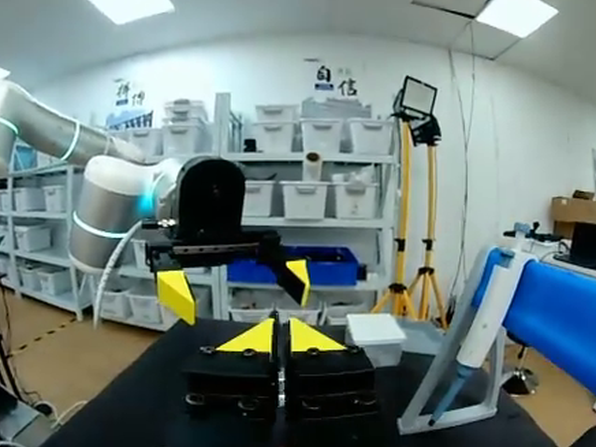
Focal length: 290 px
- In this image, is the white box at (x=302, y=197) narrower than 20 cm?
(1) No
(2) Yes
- (1) No
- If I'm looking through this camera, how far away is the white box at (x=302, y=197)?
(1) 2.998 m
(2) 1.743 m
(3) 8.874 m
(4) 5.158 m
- (2) 1.743 m
